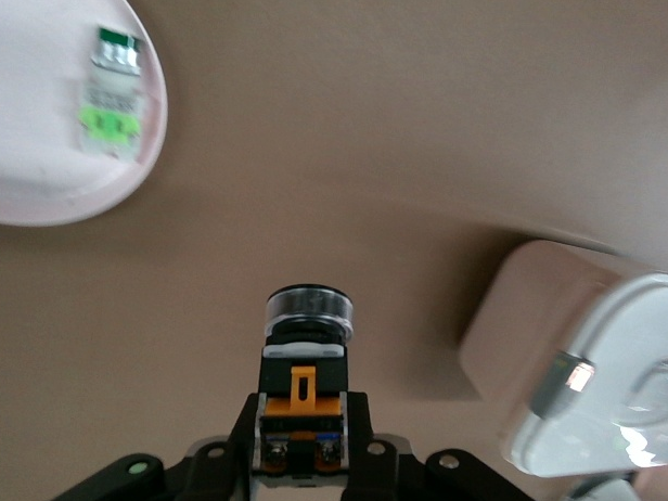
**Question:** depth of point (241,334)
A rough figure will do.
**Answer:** approximately 42 centimeters

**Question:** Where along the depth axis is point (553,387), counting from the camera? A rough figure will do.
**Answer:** approximately 37 centimeters

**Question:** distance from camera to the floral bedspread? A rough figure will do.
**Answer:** not in the image

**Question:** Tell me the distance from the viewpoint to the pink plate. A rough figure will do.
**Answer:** approximately 29 centimeters

